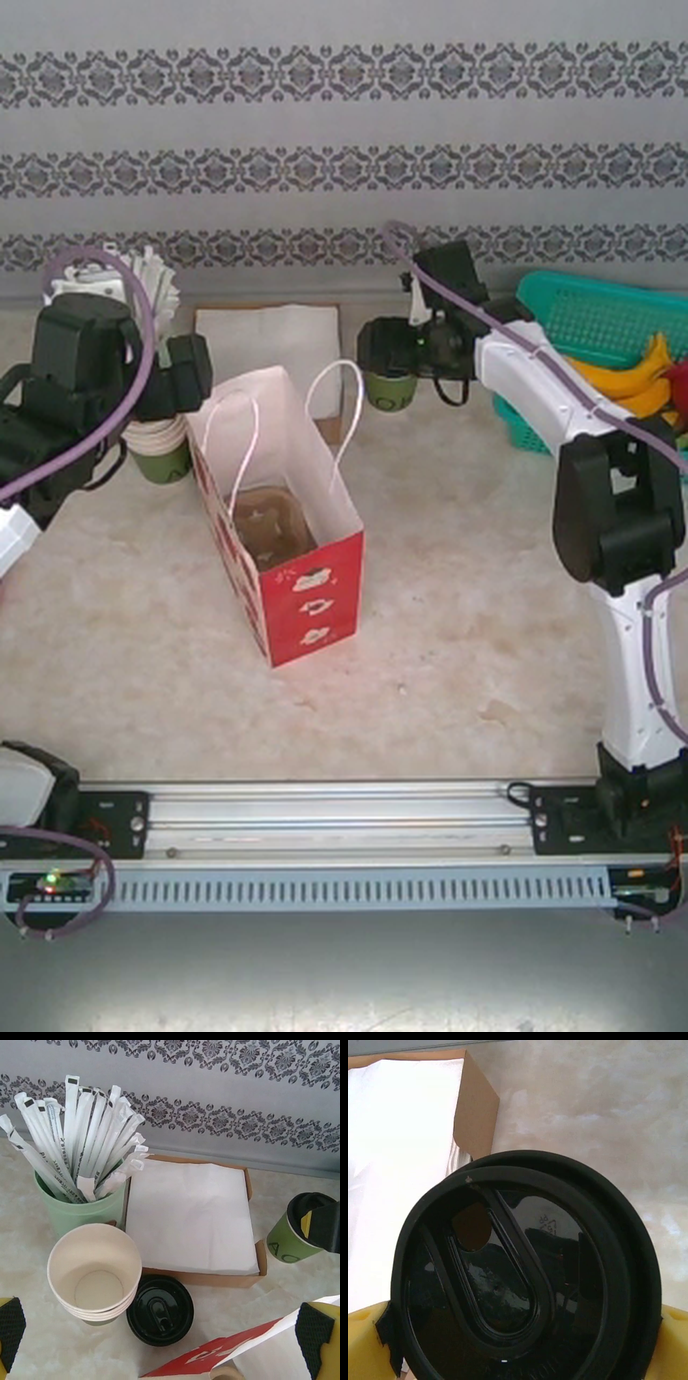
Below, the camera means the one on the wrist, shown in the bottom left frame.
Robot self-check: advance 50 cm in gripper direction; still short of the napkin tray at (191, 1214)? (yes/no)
no
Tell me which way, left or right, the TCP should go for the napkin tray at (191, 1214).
right
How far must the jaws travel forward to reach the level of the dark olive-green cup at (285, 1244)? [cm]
28.7 cm
